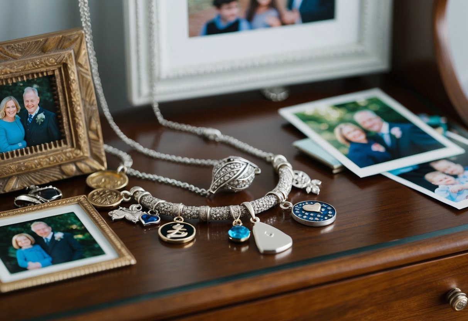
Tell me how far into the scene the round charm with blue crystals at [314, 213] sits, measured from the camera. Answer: approx. 495mm
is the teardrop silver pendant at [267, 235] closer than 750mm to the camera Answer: yes
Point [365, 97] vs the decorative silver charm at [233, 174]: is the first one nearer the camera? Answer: no
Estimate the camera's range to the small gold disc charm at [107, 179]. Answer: approx. 532mm
